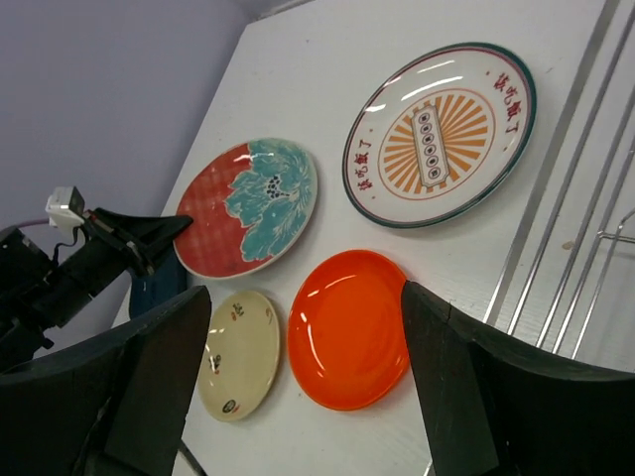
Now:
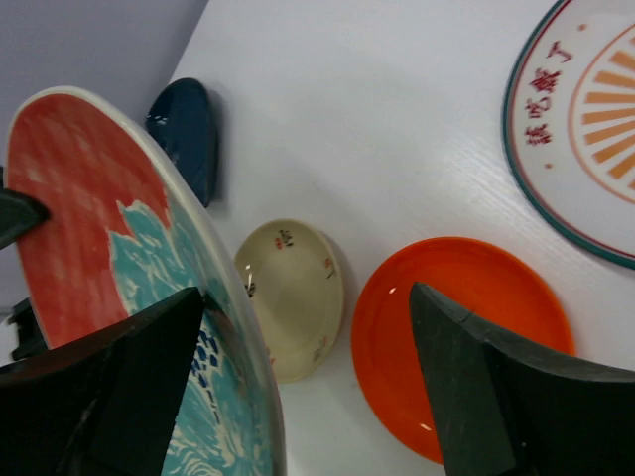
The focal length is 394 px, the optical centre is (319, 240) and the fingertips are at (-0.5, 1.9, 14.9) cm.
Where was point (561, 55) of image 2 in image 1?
[365, 144]
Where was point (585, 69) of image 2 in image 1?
[379, 148]
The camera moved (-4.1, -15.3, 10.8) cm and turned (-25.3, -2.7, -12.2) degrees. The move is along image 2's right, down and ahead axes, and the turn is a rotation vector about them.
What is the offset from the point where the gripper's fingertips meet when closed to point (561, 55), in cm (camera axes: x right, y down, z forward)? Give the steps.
Same point in image 1: (365, 144)
Lens distortion: small
Corrected for the turn = (365, 144) rotated by (25.3, 2.7, 12.2) degrees = (444, -60)
Parallax in x = 444 − 561 = -117 px
Pixels from centre = 444 − 319 = 125 px
Depth = (focal length × move right − pixels from centre × move ahead) ÷ parallax = (394 × (-4.1) − 125 × 10.8) ÷ (-117) = (-1615.4 − 1350) ÷ (-117) = -2965.4 ÷ (-117) = 25.3 cm
Right of the camera ≈ 15.7 cm
Down from the camera ≈ -12.2 cm
From the fingertips = (right, down, depth) − fingertips = (15.7, -12.2, 25.3) − (-0.5, 1.9, 14.9) = (16.2, -14.1, 10.4) cm
Between the fingers? no
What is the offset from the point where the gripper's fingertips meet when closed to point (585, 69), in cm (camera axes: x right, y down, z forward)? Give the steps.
Same point in image 1: (379, 148)
Lens distortion: small
Corrected for the turn = (379, 148) rotated by (25.3, 2.7, 12.2) degrees = (459, -51)
Parallax in x = 459 − 585 = -126 px
Pixels from centre = 459 − 319 = 140 px
Depth = (focal length × move right − pixels from centre × move ahead) ÷ parallax = (394 × (-4.1) − 140 × 10.8) ÷ (-126) = (-1615.4 − 1512) ÷ (-126) = -3127.4 ÷ (-126) = 24.8 cm
Right of the camera ≈ 17.1 cm
Down from the camera ≈ -11.0 cm
From the fingertips = (right, down, depth) − fingertips = (17.1, -11.0, 24.8) − (-0.5, 1.9, 14.9) = (17.6, -12.9, 9.9) cm
Between the fingers? no
